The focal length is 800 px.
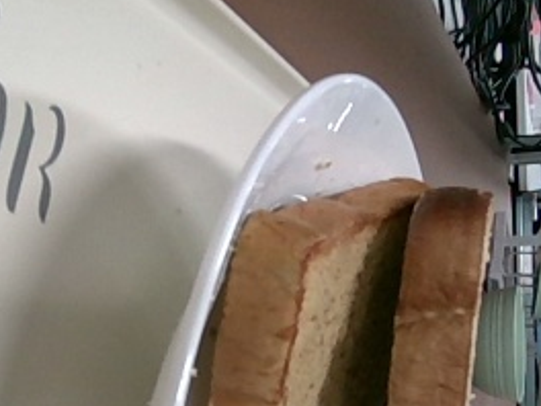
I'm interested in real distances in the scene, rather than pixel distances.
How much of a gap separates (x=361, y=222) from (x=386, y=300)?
33 mm

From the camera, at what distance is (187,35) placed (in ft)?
0.867

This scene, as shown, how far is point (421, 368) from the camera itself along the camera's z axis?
18.8cm

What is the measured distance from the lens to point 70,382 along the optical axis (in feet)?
0.624

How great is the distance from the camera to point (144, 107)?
23.6cm

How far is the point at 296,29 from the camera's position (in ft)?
1.221

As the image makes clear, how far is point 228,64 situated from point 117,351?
0.122 metres

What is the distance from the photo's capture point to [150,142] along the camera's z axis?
0.778 ft

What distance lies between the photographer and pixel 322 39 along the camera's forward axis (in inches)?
16.25

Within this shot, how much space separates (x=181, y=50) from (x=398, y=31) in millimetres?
356

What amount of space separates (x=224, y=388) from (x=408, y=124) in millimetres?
463

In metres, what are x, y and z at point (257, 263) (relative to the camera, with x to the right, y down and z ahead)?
(-0.003, 0.013, 0.164)

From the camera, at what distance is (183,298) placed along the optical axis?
25.0 cm

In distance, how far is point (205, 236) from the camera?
0.269 meters

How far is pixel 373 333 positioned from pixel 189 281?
7.0cm

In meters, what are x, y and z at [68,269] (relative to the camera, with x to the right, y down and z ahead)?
(-0.050, 0.017, 0.194)

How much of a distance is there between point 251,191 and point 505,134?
1199 millimetres

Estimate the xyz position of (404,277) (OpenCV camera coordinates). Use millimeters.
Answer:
(32, 19, 195)
